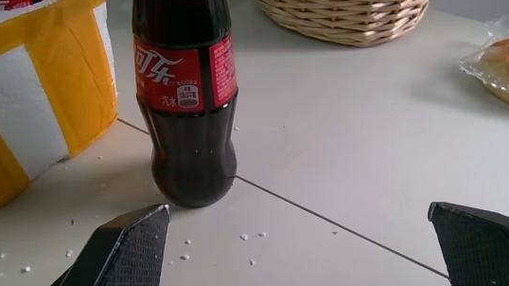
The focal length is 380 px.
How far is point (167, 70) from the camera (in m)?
0.180
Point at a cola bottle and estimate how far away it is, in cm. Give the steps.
Position in the image: (186, 89)
Edge pixels: (136, 89), (236, 83)
Size in the image = sqrt((236 - 136)^2 + (89 - 83)^2) = 100 px
Physical size: about 5.3 cm
Depth = focal length * physical size / size in the image = 380 * 5.3 / 100 = 20.1 cm
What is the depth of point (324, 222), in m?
0.232
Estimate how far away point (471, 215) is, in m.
0.084
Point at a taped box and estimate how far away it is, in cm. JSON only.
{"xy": [31, 90], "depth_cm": 21.9}
